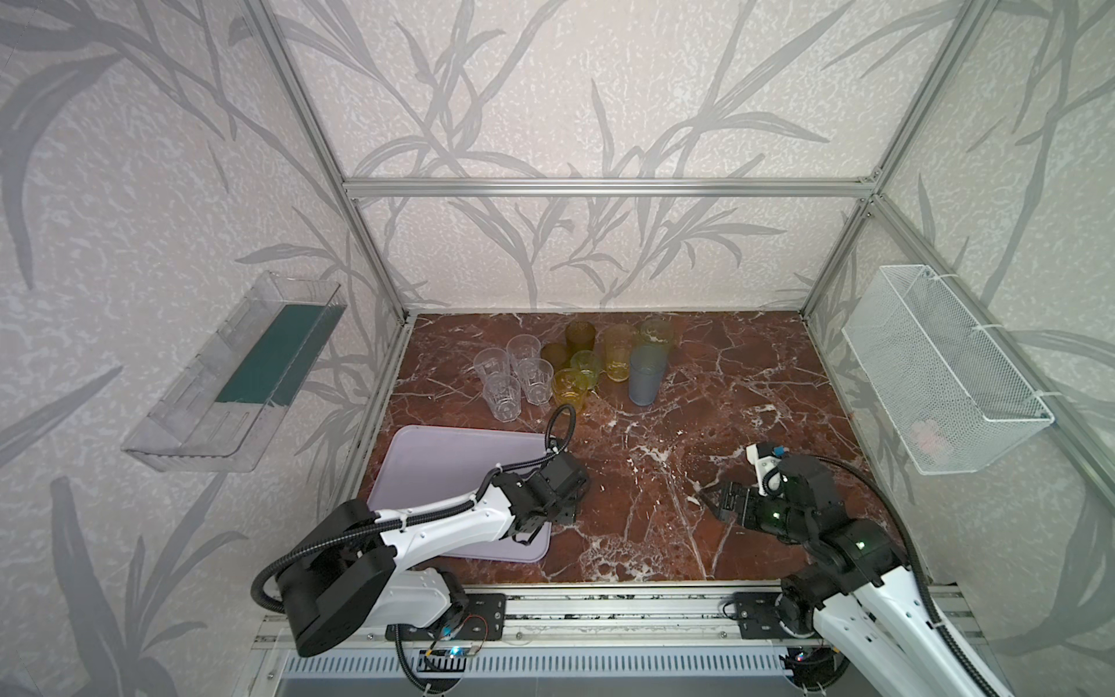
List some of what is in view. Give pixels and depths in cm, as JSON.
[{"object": "white wire mesh basket", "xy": [946, 412], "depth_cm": 78.4}, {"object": "horizontal aluminium frame bar", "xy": [358, 190], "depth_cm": 96.2}, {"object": "tall green glass", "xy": [658, 329], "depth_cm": 122.6}, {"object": "tall yellow glass", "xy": [618, 348], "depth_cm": 101.4}, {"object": "tall blue frosted glass", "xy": [647, 372], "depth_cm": 100.0}, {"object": "aluminium base rail", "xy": [539, 617], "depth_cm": 76.2}]
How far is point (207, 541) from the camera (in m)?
0.65
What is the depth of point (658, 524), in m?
0.86
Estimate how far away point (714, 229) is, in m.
1.09
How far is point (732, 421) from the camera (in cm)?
101.3
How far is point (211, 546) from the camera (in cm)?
65.2
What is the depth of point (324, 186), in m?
0.93
